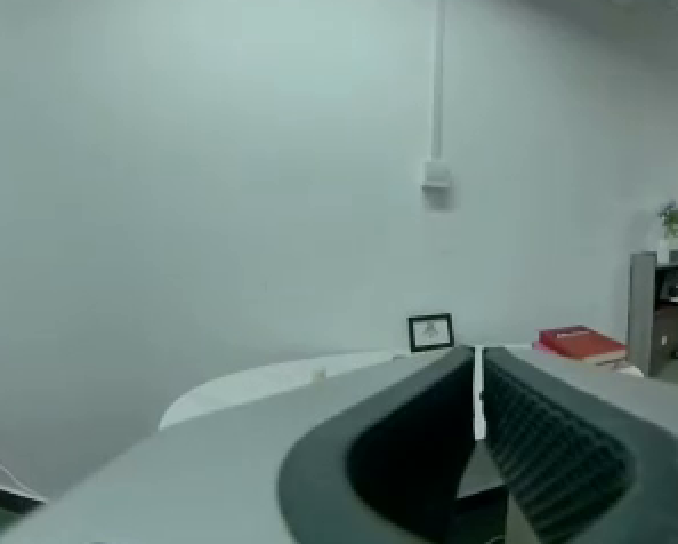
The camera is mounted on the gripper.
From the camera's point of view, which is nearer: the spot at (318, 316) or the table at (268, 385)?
The table at (268, 385).

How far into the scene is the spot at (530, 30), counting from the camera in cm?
103.1 cm.

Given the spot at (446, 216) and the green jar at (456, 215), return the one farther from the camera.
I can't find the green jar in this picture.

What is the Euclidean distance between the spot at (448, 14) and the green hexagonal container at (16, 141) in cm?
I'd need a view that shows the green hexagonal container, and this one doesn't.

